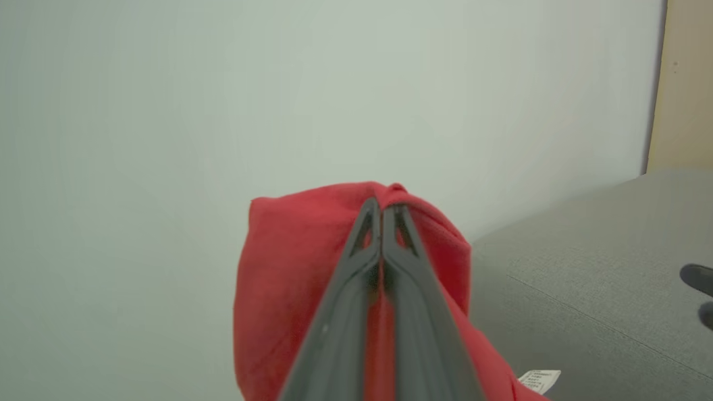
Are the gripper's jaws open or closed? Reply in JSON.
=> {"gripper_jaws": "nearly closed"}
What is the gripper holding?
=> A piece of red fabric
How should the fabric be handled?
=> Keep a firm pinch on it and move it slowly so it doesn't slip or snag.
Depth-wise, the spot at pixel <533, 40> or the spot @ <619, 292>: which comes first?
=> spot @ <619, 292>
